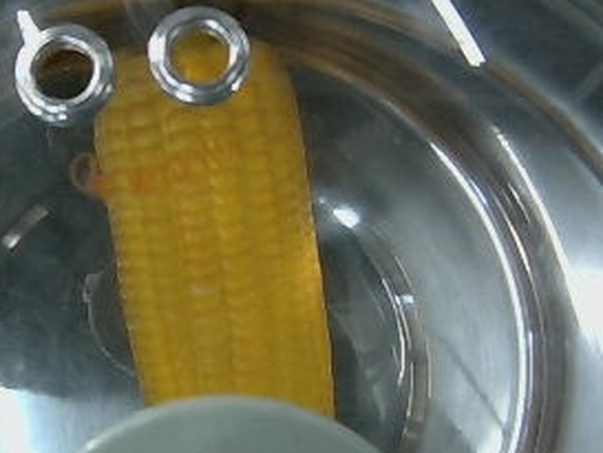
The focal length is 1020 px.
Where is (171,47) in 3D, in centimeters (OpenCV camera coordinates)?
(-2.7, -3.8, 21.3)

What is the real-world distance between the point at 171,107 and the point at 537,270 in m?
0.099

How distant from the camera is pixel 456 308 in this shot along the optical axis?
27.9cm

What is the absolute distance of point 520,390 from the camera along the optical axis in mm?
269

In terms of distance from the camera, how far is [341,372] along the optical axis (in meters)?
0.294

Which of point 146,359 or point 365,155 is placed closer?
point 146,359

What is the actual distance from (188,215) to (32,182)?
0.168 ft

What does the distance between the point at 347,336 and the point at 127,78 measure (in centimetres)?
10.9

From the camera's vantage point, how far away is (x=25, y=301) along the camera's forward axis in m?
0.274

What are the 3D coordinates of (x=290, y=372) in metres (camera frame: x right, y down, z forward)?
(-0.003, 0.034, 0.238)

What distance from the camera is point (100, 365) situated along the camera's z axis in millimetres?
285

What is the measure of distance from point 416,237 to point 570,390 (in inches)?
2.12

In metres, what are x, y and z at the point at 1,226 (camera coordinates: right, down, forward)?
(-0.077, 0.000, 0.256)

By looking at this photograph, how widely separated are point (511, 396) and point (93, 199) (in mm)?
120

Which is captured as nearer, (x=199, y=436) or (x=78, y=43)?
(x=199, y=436)

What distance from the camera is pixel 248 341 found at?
0.764 ft

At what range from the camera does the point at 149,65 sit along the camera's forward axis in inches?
8.51

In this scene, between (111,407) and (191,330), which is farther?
(111,407)

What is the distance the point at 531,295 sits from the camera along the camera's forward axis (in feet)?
0.862

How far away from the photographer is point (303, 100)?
242 millimetres

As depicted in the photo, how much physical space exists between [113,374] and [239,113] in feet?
0.324

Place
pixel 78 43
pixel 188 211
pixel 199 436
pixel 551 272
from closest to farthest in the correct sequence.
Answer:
pixel 199 436 < pixel 78 43 < pixel 188 211 < pixel 551 272

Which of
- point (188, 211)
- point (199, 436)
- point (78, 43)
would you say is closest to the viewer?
point (199, 436)
